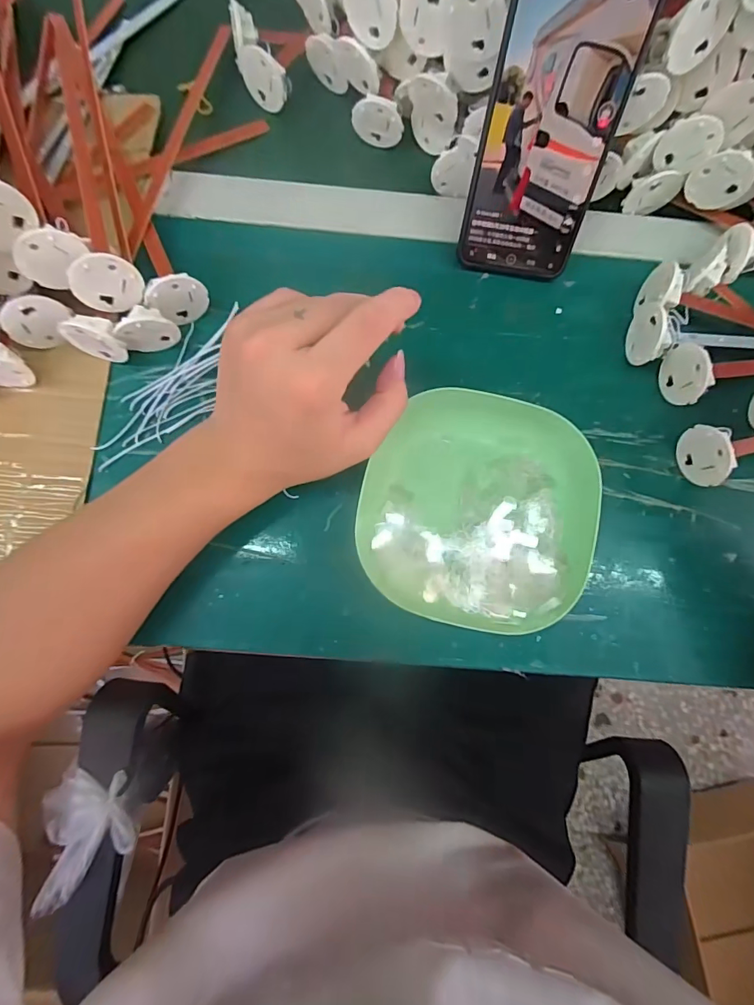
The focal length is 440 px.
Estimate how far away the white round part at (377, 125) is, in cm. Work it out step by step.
Edge pixels: (378, 95), (378, 149)
Physical size ~ 4.1 cm
Apparent size = 149 - 95 = 54 px
Distance = focal length * physical size / apparent size = 440 * 4.1 / 54 = 33.4 cm
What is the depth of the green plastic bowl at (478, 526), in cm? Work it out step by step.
Edge pixels: (355, 515), (601, 514)
Physical size ~ 15.7 cm
Apparent size = sqrt((601 - 355)**2 + (515 - 514)**2) = 246 px
Distance = focal length * physical size / apparent size = 440 * 15.7 / 246 = 28.1 cm
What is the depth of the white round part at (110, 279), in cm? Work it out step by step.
Edge pixels: (68, 282), (144, 282)
Physical size ~ 4.6 cm
Apparent size = 144 - 68 = 76 px
Distance = focal length * physical size / apparent size = 440 * 4.6 / 76 = 26.6 cm
